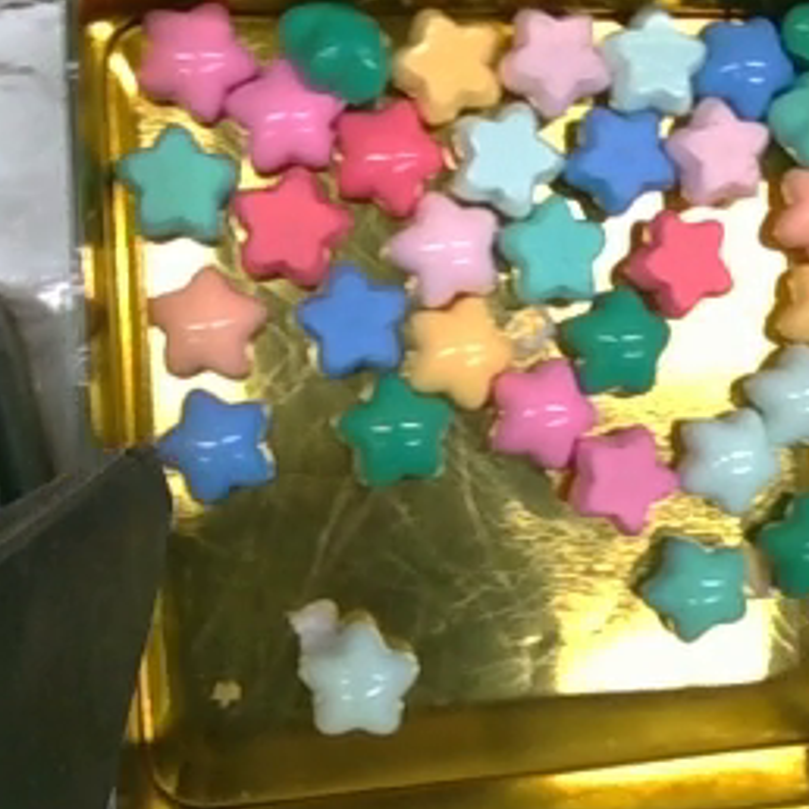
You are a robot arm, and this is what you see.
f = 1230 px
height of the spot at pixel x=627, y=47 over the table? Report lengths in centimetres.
1.8

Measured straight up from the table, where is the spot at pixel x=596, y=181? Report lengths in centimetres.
1.8

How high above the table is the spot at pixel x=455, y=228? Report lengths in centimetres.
1.5

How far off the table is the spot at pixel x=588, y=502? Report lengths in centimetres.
1.7

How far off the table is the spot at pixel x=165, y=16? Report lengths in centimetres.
1.7

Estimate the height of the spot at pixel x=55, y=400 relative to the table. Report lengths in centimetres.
0.0

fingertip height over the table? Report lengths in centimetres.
12.4

